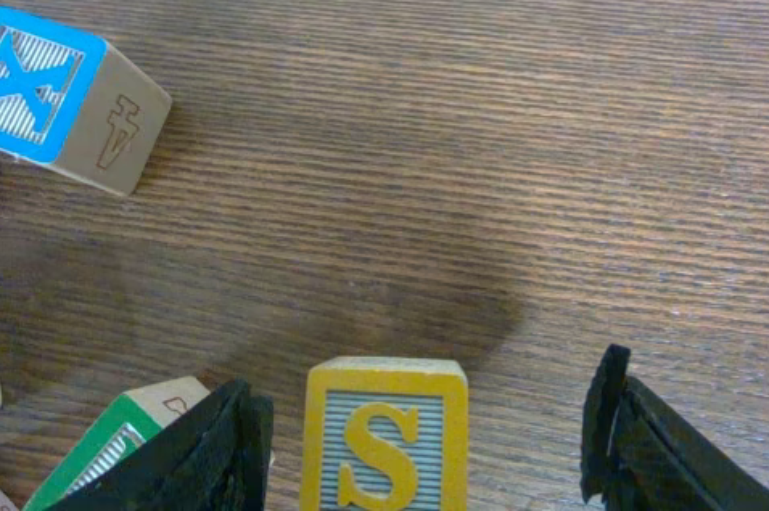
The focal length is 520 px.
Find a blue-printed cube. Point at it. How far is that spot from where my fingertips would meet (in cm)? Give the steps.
Where the fingertips would meet: at (396, 411), depth ≈ 9.5 cm
Blue-printed cube: at (53, 100), depth ≈ 11.5 cm
Forward = object depth − fingertip depth = 11.5 − 9.5 = 2.0 cm
Right of the fingertips ≈ -7.6 cm
Down from the fingertips ≈ -6.1 cm
Straight-line distance = √(forward² + right² + down²) = √(2.0² + (-7.6)² + (-6.1)²) = 9.9 cm
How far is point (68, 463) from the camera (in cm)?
9.9
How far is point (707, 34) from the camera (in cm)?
14.3
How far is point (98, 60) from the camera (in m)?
0.12
